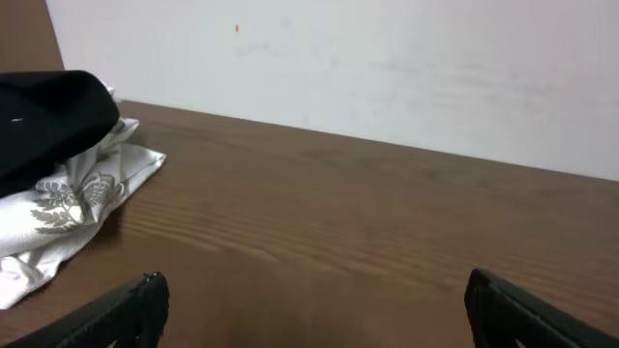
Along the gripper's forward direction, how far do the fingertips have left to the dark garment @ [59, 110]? Around 208 mm to go.
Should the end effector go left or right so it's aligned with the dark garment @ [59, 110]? Should be left.
